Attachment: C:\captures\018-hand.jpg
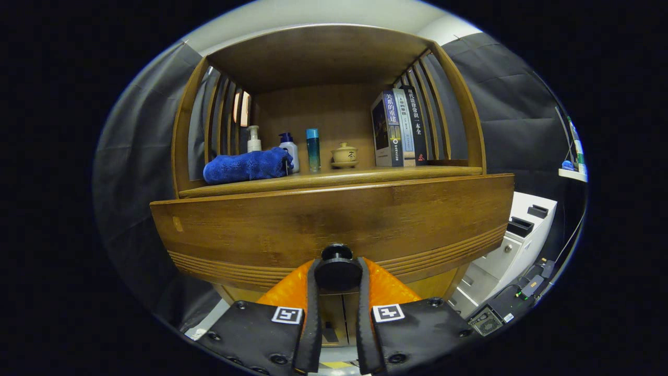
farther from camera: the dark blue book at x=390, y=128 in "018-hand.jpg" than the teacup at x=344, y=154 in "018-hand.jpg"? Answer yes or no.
no
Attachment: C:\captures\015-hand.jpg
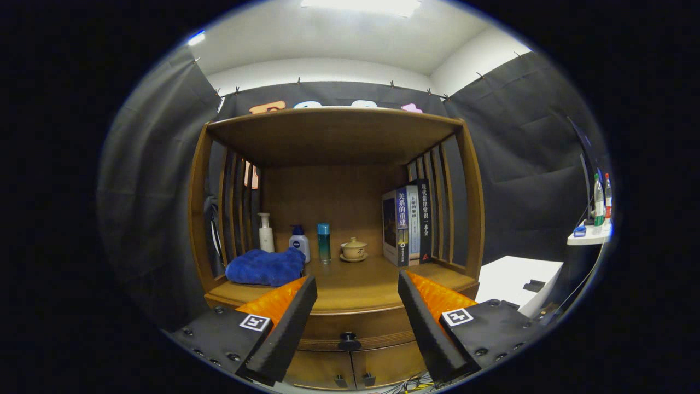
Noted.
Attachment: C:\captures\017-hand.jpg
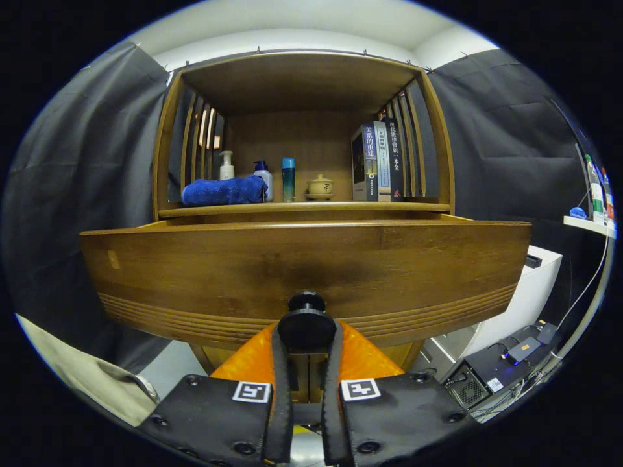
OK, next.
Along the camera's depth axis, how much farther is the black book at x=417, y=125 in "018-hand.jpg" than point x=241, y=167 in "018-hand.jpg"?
114 millimeters.
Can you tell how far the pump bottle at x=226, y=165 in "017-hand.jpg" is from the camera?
Estimated at 581 millimeters.
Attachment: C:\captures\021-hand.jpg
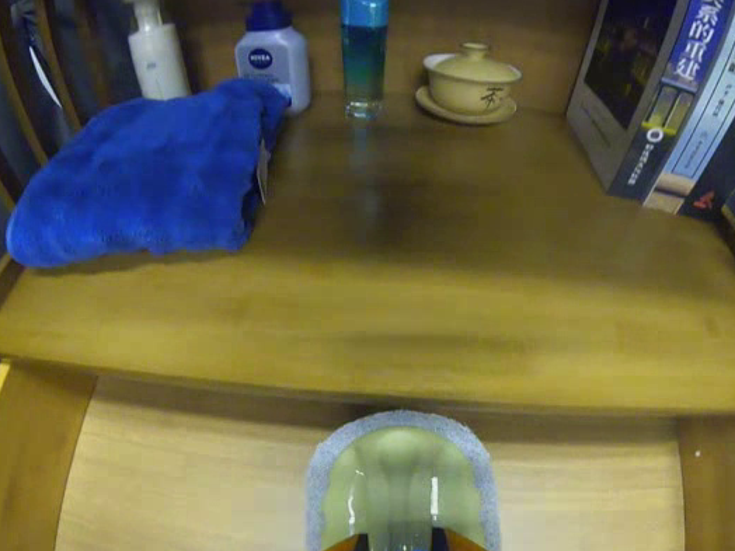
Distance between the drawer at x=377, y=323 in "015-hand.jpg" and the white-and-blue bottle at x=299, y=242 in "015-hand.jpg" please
roughly 368 millimeters
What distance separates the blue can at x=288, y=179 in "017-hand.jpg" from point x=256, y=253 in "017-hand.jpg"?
Approximately 502 millimeters.
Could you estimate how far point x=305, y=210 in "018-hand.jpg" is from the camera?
Point x=305, y=210 in "018-hand.jpg" sits about 144 millimeters away.
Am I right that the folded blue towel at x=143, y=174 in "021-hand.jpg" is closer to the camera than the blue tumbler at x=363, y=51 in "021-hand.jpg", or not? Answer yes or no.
yes
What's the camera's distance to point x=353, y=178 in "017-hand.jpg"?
The camera is 662 millimeters from point x=353, y=178 in "017-hand.jpg".
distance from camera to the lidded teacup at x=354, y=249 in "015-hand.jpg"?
It's roughly 531 millimeters from the lens.
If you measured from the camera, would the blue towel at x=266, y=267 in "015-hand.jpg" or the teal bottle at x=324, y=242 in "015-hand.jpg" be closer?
It's the blue towel.
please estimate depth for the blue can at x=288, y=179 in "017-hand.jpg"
Around 606 millimeters.
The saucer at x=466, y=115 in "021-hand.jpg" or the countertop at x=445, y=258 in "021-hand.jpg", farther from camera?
It's the saucer.
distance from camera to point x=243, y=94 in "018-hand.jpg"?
Point x=243, y=94 in "018-hand.jpg" sits about 407 millimeters away.
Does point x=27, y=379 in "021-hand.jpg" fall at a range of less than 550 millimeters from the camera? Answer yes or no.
yes
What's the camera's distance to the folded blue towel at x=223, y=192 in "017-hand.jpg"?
Looks like 392 millimeters.
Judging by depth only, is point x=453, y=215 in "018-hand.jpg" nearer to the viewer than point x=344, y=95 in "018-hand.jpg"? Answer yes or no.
yes
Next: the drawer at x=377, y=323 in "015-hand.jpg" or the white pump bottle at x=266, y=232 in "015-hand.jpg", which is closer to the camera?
The drawer, by the look of it.
